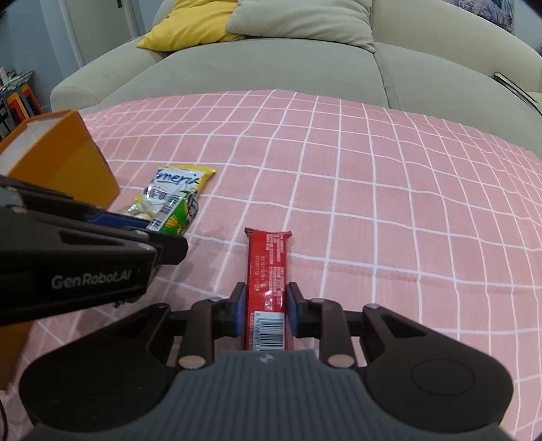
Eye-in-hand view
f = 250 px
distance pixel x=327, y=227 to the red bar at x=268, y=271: 8.3 cm
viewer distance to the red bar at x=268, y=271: 14.3 cm
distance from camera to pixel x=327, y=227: 20.5 cm
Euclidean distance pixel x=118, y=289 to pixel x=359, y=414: 8.2 cm
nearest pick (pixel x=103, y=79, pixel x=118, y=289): Pixel x=118, y=289
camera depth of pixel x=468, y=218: 19.7 cm
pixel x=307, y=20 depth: 53.4 cm
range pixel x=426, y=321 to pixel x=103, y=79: 91.2 cm
